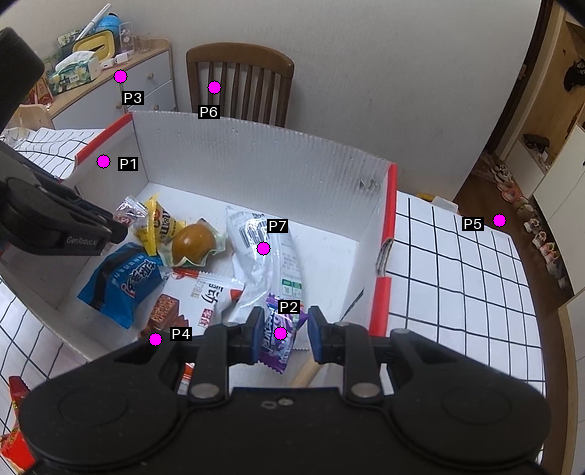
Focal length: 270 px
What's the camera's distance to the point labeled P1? 0.22 m
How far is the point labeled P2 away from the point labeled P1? 0.24 m
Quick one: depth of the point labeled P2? 0.14 m
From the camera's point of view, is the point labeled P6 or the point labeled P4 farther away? The point labeled P6
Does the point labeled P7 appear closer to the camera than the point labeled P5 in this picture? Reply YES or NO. YES
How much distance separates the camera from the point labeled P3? 0.60 m
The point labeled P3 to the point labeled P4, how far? 0.91 m
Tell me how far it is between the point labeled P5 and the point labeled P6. 2.02 m
